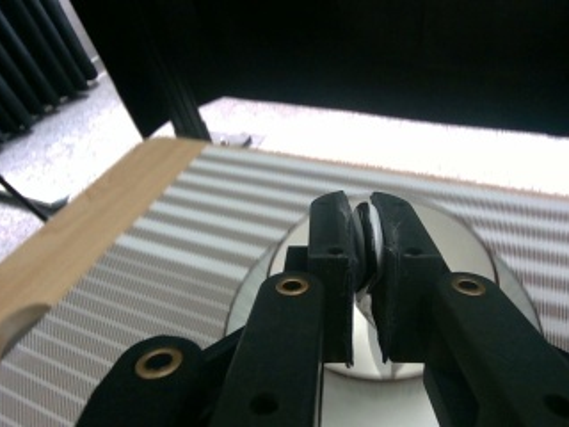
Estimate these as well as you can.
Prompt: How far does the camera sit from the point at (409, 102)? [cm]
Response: ~117.5 cm.

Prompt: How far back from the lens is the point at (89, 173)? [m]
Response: ~1.611 m.

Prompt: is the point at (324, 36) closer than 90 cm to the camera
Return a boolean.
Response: False

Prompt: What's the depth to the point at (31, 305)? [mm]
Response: ~324 mm.

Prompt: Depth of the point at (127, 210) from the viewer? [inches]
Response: ~15.2 in.

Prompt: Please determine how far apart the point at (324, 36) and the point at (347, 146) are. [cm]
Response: ~36.6 cm.

